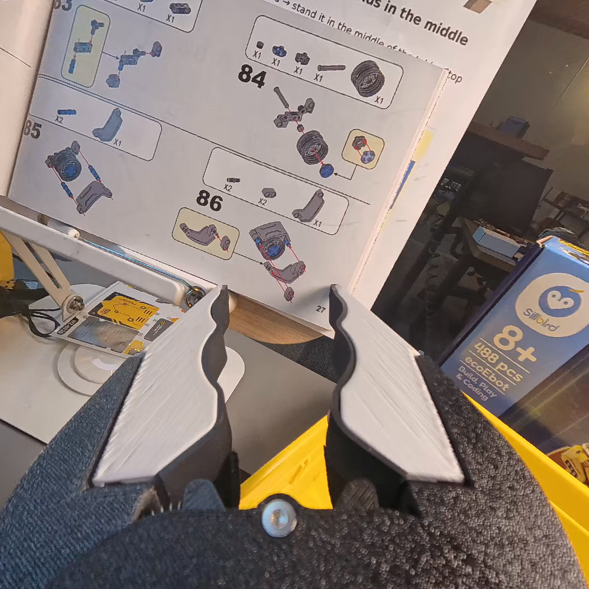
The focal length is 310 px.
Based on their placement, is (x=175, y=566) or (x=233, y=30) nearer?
(x=175, y=566)

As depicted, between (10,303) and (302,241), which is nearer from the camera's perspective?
(302,241)

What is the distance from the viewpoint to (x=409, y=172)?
0.156 metres

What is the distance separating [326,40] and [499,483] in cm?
18.1

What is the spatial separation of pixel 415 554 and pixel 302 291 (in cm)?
12.0

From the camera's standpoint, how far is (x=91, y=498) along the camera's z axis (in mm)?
53

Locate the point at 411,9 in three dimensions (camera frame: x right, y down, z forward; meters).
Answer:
(0.052, -0.127, 0.153)

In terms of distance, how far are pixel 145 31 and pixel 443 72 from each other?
139 mm

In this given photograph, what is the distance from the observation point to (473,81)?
0.154 meters

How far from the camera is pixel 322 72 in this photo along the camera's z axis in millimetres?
154

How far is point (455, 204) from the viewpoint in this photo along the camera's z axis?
6.186 ft

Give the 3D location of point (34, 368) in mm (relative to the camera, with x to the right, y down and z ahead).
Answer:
(-226, 65, 254)

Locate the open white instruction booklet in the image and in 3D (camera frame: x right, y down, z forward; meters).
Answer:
(193, 128), at (-0.049, -0.079, 0.155)

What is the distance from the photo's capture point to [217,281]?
160 millimetres

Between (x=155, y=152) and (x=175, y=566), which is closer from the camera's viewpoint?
(x=175, y=566)

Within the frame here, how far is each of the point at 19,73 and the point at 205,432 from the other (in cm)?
19.6

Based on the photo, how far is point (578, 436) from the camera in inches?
8.96

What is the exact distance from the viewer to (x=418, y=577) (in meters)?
0.043
